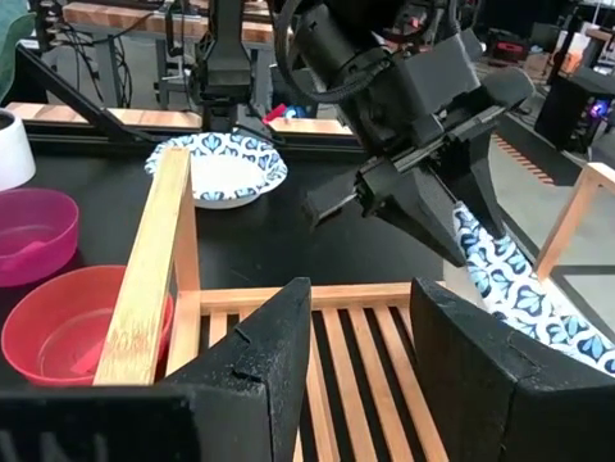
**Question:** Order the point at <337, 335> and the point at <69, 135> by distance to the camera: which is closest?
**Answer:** The point at <337, 335>.

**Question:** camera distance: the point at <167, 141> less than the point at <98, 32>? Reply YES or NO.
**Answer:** YES.

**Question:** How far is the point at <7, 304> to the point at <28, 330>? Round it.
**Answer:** 9 cm.

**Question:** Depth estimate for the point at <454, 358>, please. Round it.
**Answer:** 8 cm.

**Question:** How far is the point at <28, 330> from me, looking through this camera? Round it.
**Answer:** 34 cm.

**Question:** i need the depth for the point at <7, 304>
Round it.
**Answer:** 40 cm.

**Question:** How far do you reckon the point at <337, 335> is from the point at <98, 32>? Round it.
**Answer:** 193 cm.

